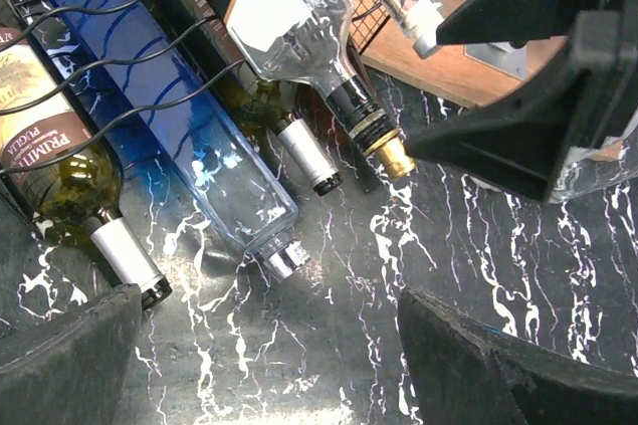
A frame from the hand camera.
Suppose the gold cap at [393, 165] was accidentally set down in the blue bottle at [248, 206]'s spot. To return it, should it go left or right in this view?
right

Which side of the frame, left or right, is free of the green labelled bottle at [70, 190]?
right

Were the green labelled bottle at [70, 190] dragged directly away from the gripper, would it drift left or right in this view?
left

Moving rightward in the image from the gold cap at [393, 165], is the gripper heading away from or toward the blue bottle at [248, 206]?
away from

